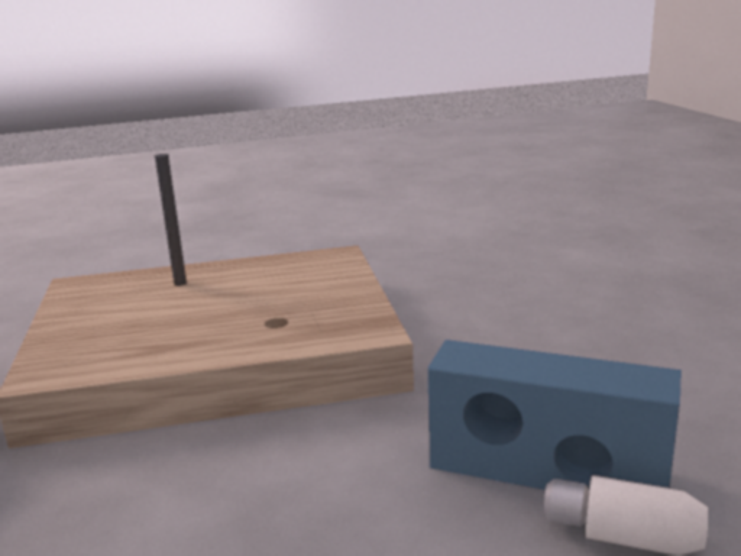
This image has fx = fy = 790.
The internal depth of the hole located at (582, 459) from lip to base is 1.0 centimeters.
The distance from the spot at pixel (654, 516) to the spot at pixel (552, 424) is 4.4 centimeters.
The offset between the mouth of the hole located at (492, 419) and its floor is 1.8 centimeters.
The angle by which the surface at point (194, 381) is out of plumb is 0°.
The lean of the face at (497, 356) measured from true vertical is 90°.
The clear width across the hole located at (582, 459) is 2.0 centimeters.
